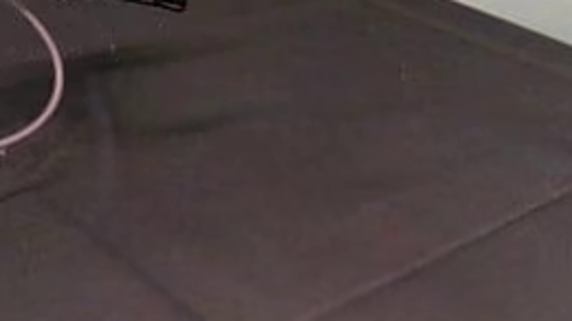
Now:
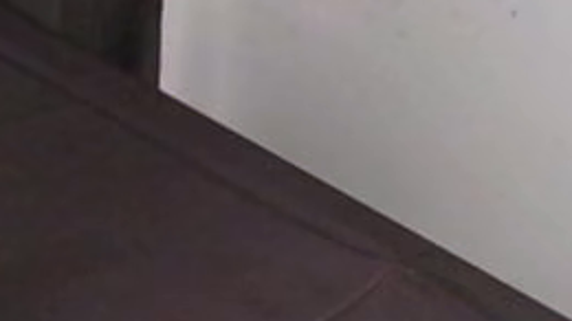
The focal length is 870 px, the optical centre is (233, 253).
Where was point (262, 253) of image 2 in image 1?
[557, 108]
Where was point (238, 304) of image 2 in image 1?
[541, 145]
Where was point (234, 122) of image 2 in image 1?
hidden
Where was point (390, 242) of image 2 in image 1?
out of view
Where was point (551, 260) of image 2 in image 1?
out of view
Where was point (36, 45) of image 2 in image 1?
out of view
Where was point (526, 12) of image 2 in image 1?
out of view
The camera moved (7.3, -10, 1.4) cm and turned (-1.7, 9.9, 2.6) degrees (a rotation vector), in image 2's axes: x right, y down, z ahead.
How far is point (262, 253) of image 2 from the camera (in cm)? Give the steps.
Same point in image 1: (557, 108)
Lens distortion: small
Without the rotation = (557, 108) rotated by (1.7, -9.9, -2.6) degrees = (389, 78)
Parallax in y = 78 - 253 = -175 px
Pixels from centre = 78 - 253 = -175 px
Depth = (focal length × move down - pixels from centre × move ahead) / parallax = (870 × (-10) - (-175) × 1.4) / (-175) = (-8700 - (-245)) / (-175) = -8455 / (-175) = 48.3 cm
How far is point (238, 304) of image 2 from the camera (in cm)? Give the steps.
Same point in image 1: (541, 145)
Lens distortion: small
Without the rotation = (541, 145) rotated by (1.7, -9.9, -2.6) degrees = (376, 114)
Parallax in y = 114 - 304 = -190 px
Pixels from centre = 114 - 253 = -139 px
Depth = (focal length × move down - pixels from centre × move ahead) / parallax = (870 × (-10) - (-139) × 1.4) / (-190) = (-8700 - (-194.6)) / (-190) = -8505.4 / (-190) = 44.8 cm
